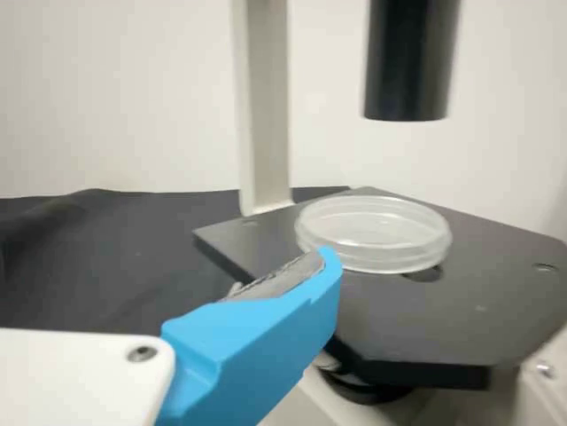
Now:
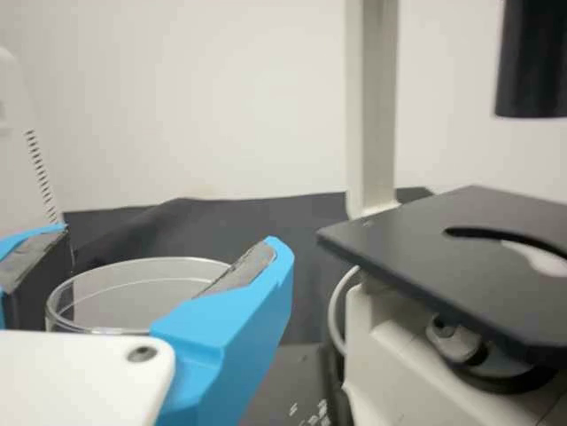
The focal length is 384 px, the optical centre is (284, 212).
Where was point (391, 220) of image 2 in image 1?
[276, 220]
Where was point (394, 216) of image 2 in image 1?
[278, 216]
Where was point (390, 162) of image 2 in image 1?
[284, 160]
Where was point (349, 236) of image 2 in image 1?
[225, 236]
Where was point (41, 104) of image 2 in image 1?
out of view
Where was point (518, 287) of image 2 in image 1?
[374, 294]
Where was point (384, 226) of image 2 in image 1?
[266, 227]
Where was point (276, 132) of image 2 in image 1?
[200, 124]
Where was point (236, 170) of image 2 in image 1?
[155, 162]
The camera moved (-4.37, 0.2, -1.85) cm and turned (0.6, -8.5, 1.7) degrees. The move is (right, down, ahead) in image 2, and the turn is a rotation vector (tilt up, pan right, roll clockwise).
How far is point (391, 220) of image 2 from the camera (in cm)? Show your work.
Match in image 1: (276, 220)
Lens distortion: small
Corrected for the turn = (276, 220) rotated by (-0.6, 8.5, -1.7) degrees = (334, 223)
Parallax in x = 334 − 391 = -57 px
Pixels from centre = 334 − 284 = 50 px
Depth = (focal length × move right − pixels from centre × move ahead) ÷ parallax = (384 × (-4.37) − 50 × (-1.85)) ÷ (-57) = (-1678.08 − (-92.5)) ÷ (-57) = -1585.58 ÷ (-57) = 27.8 cm
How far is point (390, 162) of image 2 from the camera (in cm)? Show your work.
Match in image 1: (284, 160)
Lens distortion: small
Corrected for the turn = (284, 160) rotated by (-0.6, 8.5, -1.7) degrees = (340, 163)
Parallax in x = 340 − 390 = -50 px
Pixels from centre = 340 − 284 = 56 px
Depth = (focal length × move right − pixels from centre × move ahead) ÷ parallax = (384 × (-4.37) − 56 × (-1.85)) ÷ (-50) = (-1678.08 − (-103.6)) ÷ (-50) = -1574.48 ÷ (-50) = 31.5 cm
